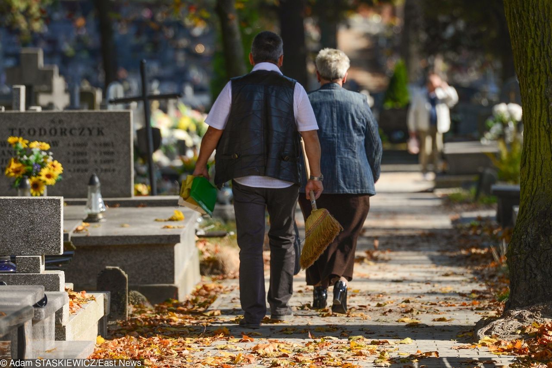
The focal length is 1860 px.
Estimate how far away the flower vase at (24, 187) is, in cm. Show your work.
Edges: (24, 176), (24, 196)
Actual span ≈ 15.6 cm
Span in the image = 196 - 176 = 20 px
Depth = focal length · actual span / span in the image = 1860 · 15.6 / 20 = 1450.8 cm
